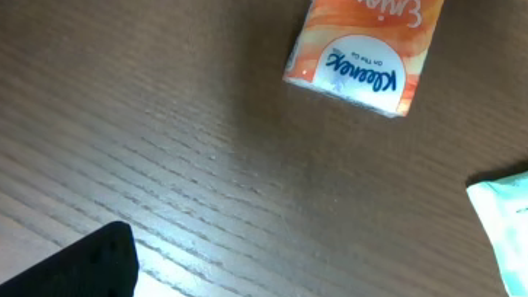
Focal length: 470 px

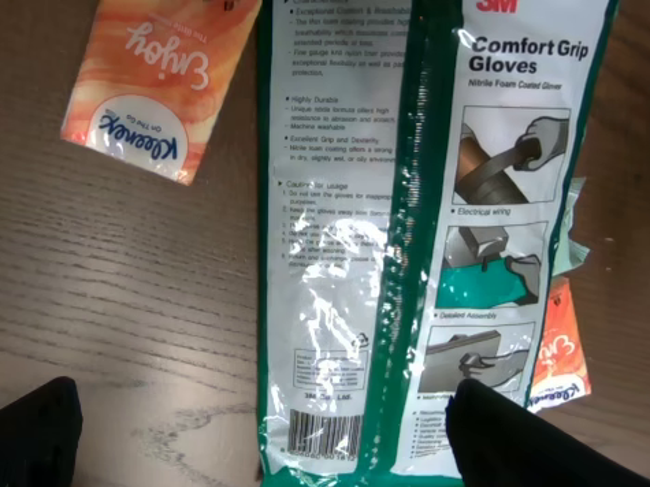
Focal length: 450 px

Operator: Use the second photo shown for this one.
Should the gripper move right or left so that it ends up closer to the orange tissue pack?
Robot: left
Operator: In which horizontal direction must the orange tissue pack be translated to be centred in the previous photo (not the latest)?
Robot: left
